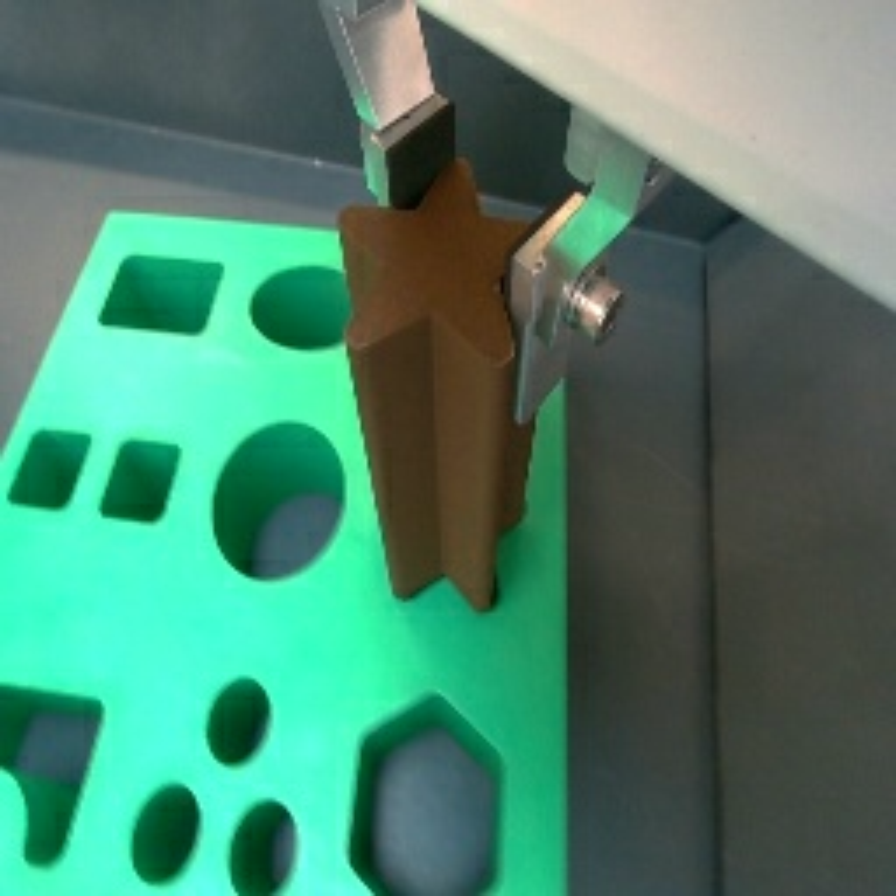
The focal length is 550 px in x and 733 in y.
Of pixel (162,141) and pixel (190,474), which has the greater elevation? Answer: pixel (190,474)
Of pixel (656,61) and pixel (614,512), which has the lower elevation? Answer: pixel (614,512)
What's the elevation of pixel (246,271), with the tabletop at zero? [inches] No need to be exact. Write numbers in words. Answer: two inches
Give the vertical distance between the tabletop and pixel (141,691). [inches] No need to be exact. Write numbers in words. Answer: two inches
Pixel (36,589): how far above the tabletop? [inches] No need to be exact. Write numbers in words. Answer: two inches
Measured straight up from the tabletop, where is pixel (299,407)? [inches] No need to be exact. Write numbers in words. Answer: two inches
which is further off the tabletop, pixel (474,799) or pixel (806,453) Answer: pixel (806,453)
